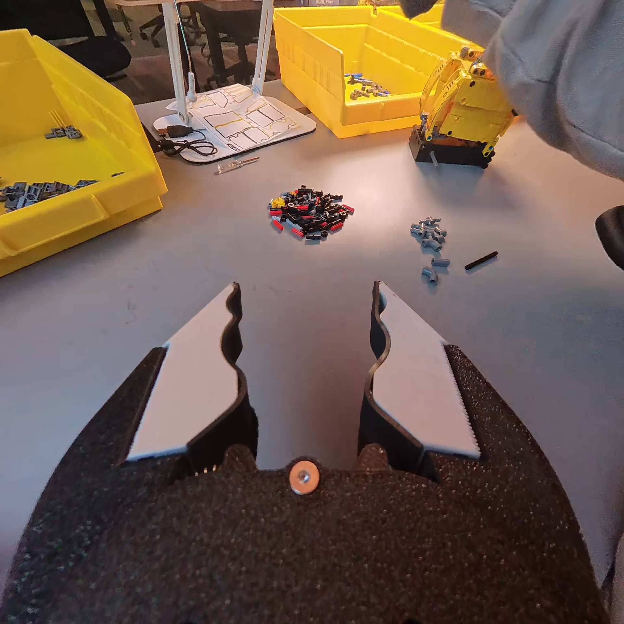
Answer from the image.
Prompt: Find the depth of the point at (370, 6). Give it in millimetres.
Response: about 509 mm

Prompt: What depth would a depth sensor at the camera report for the point at (109, 202), in millimetres?
Response: about 245 mm

Prompt: Of the two, the point at (599, 91) and the point at (440, 161), which one is farther back?
Response: the point at (440, 161)

Prompt: How much distance lies between the point at (612, 171) and the point at (599, 91), point to point, in millimetres?
Response: about 66 mm

Prompt: need distance the point at (440, 161) to the point at (109, 202)
Give it in millimetres.
Response: about 424 mm

Prompt: What distance is the point at (559, 49) from the camera at, in millimetres?
Response: about 204 mm

Prompt: Would the point at (320, 251) be more than 600 mm from the camera in this shot?
Response: no

